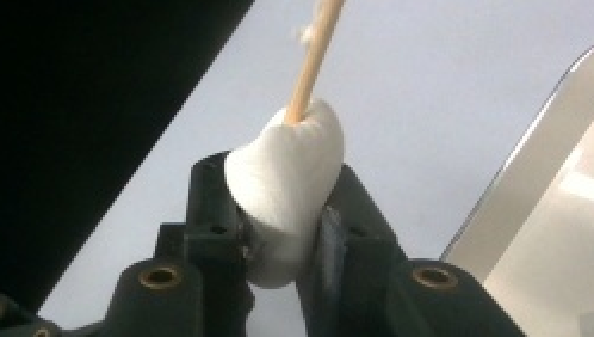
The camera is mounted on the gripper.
From the camera, how far is the marshmallow at (x=289, y=190)?
(a) 47 millimeters
(b) 89 millimeters
-> b
From the camera, how far is the surface at (x=34, y=240)?
(a) 660 millimeters
(b) 940 millimeters
-> b
From the camera, how far is the surface at (x=497, y=178)?
(a) 118 millimeters
(b) 196 millimeters
-> b
From the camera, how far is the surface at (x=120, y=264)?
(a) 763 millimeters
(b) 1579 millimeters
(c) 369 millimeters
-> c
From the camera, how far is the surface at (x=8, y=115)?
(a) 1744 millimeters
(b) 3545 millimeters
(c) 7205 millimeters
(d) 858 millimeters
-> d
